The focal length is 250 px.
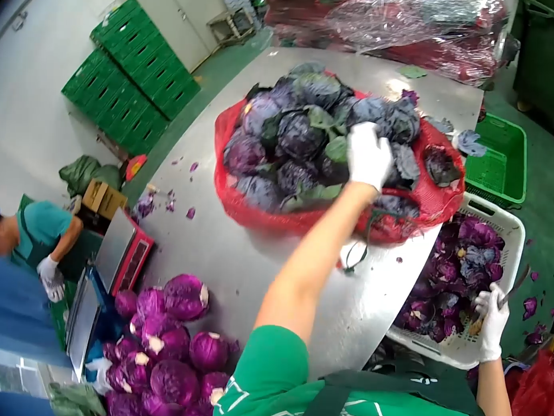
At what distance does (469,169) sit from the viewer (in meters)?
1.19

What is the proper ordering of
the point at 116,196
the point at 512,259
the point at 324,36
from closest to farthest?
1. the point at 512,259
2. the point at 324,36
3. the point at 116,196

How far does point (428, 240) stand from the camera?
51.5cm

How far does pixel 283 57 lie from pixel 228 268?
3.073ft

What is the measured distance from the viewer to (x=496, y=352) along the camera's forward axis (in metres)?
0.24

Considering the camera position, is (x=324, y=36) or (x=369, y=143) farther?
(x=324, y=36)

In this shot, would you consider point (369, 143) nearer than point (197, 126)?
Yes

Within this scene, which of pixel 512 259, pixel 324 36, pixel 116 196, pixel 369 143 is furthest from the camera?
pixel 116 196

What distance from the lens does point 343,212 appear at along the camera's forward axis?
0.36 meters

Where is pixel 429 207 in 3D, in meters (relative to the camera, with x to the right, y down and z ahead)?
(0.372, -0.004, 0.521)

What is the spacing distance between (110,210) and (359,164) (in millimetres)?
2344

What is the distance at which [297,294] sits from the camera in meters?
0.31

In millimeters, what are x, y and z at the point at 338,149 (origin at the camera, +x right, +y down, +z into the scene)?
(135, -133, 530)

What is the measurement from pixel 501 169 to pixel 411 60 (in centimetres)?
101.1

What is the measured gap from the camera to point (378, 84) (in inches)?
29.09

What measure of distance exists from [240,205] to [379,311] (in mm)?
391

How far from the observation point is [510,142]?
89.4 centimetres

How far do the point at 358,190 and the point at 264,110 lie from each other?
13.66 inches

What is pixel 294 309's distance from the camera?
0.999 feet

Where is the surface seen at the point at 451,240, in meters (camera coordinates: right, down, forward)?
(0.641, 0.118, 0.742)

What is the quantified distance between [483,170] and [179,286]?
166.4 cm

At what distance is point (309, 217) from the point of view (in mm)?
546
